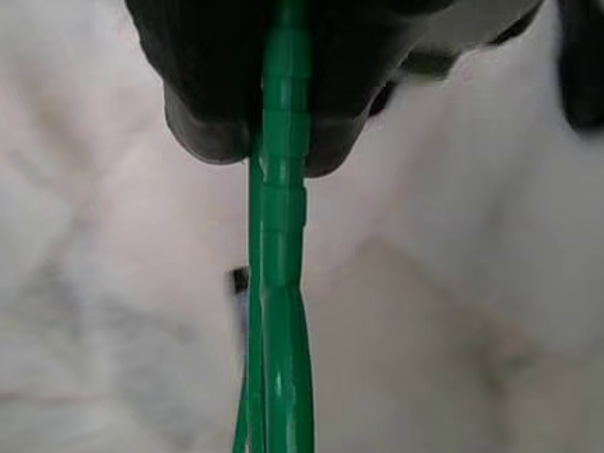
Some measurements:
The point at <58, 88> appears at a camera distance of 22 inches.
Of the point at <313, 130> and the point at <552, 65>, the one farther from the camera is the point at <552, 65>.
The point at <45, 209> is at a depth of 23 inches.
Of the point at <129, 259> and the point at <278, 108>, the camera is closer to the point at <278, 108>.
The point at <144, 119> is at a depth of 23 inches.
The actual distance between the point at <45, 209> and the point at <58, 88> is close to 5 inches.
